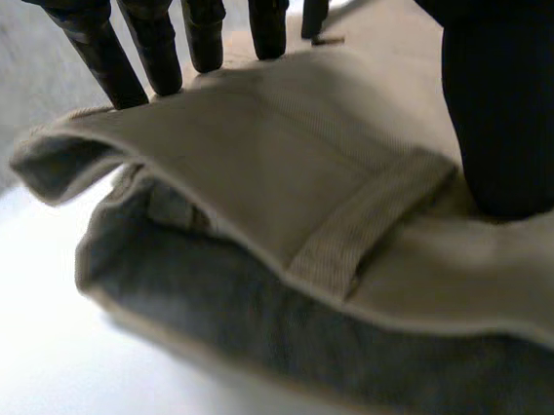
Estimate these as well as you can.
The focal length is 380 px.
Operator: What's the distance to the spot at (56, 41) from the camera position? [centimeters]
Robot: 55.1 cm
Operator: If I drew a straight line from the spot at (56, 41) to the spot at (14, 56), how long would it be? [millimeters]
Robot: 61 mm
